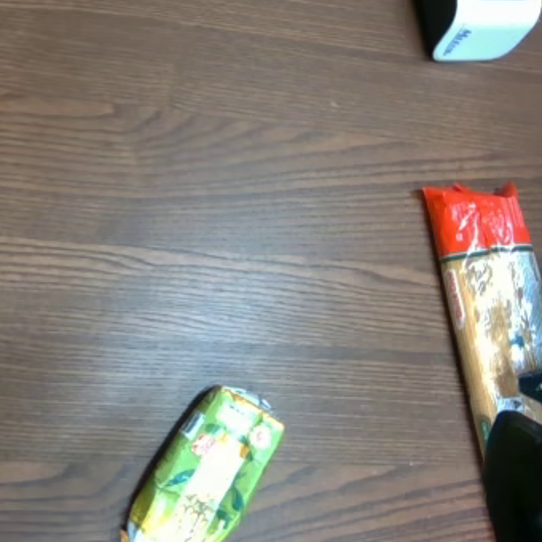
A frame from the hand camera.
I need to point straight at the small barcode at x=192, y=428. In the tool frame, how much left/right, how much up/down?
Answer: 0.7 cm left, 19.3 cm down
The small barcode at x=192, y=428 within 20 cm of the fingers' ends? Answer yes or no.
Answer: no
